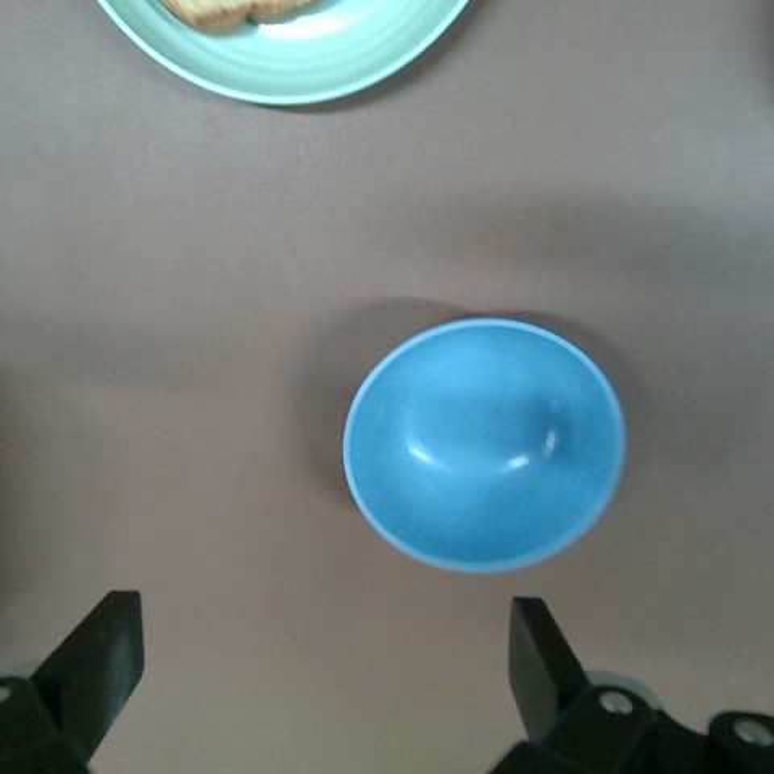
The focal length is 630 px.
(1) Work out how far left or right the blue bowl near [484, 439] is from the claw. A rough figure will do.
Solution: Maybe 8 centimetres to the right.
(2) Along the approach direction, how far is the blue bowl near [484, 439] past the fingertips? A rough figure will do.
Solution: Roughly 19 centimetres.
